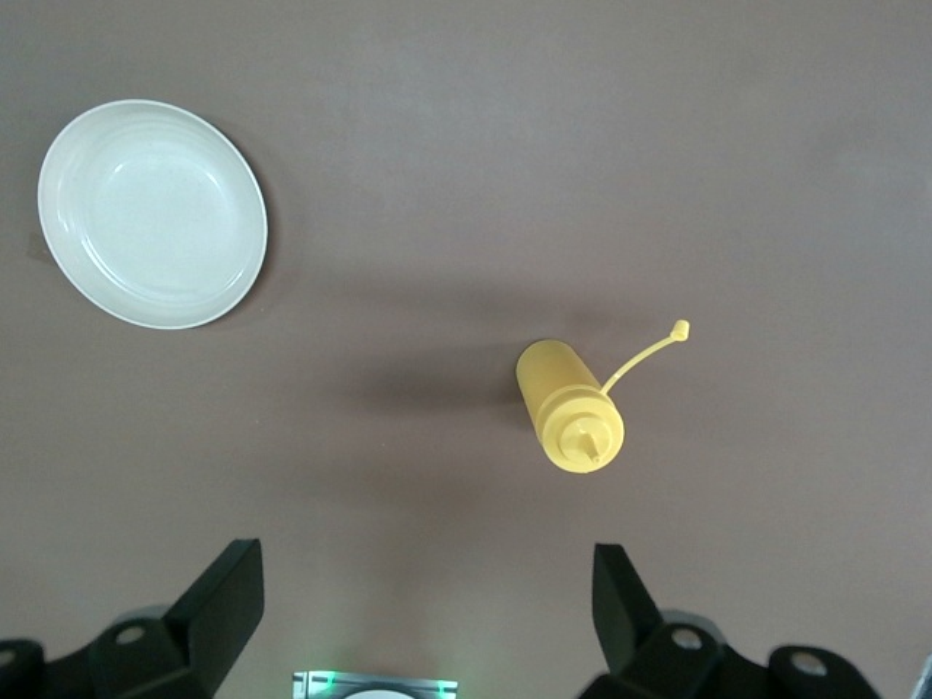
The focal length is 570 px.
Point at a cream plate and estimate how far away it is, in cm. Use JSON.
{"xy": [153, 210], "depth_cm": 51.4}
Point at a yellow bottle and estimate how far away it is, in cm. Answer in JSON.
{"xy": [577, 421], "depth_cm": 40.3}
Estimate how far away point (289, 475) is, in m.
0.598
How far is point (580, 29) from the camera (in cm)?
48.8
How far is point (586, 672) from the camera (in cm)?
68.3
